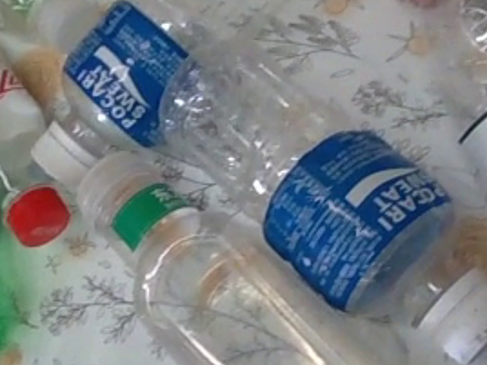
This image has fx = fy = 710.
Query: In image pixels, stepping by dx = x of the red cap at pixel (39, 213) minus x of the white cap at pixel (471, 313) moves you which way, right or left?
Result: left
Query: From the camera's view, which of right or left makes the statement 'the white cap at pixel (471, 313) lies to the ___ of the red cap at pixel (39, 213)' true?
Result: right
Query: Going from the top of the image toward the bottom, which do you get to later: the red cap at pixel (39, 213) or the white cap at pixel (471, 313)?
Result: the white cap
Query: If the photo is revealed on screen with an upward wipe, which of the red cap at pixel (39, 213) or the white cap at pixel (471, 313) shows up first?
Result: the white cap
